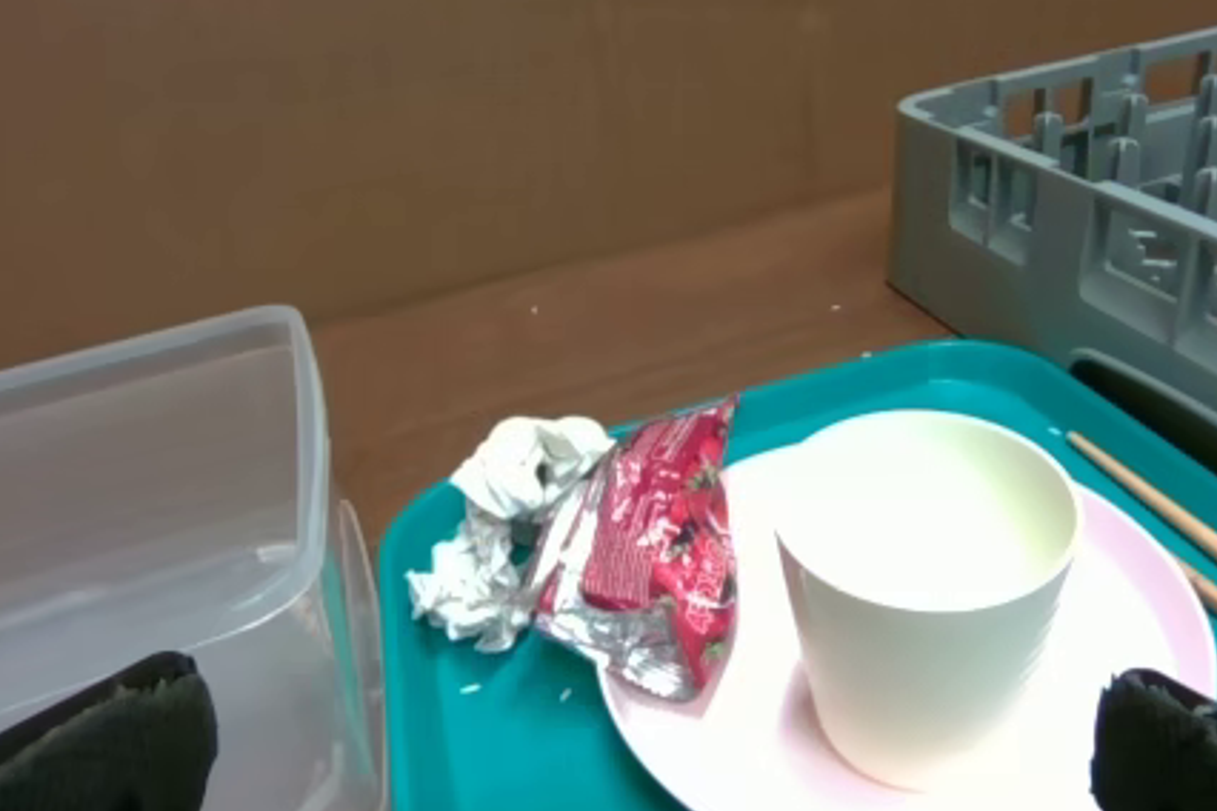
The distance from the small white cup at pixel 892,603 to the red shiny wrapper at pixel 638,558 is eleven centimetres.
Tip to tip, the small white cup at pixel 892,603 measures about ten centimetres.
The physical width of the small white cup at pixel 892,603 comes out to six centimetres.
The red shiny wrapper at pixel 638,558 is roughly six centimetres across.
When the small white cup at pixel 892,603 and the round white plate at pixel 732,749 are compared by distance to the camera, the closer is the small white cup.
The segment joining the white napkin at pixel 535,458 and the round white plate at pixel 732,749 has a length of twelve centimetres.
